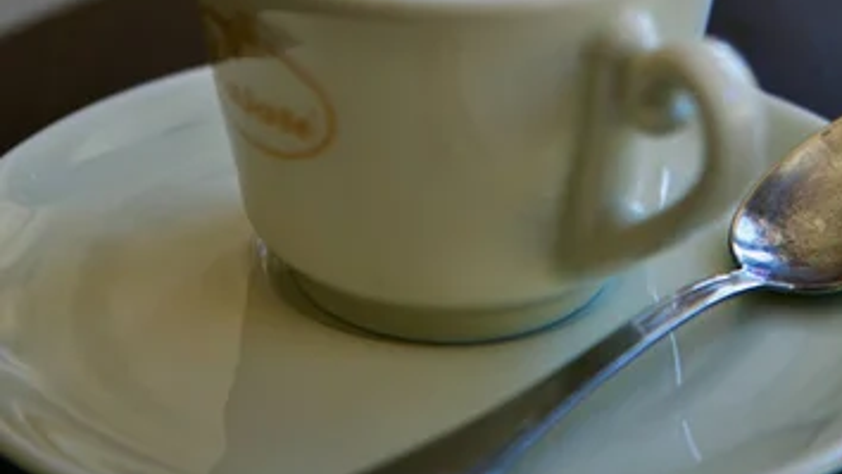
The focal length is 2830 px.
<question>Determine whether the cup handle near [657, 110] is narrower than 0.07 m. Answer in JSON.</question>
<answer>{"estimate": true}</answer>
<question>How far away from the viewer does the spoon handle near [514, 422] sit? (in metres) Answer in JSON.</question>
<answer>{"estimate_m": 0.435}</answer>
<question>Along the viewing direction, how far away is the cup handle near [657, 110]? (in metres) Answer in JSON.</question>
<answer>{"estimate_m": 0.446}</answer>
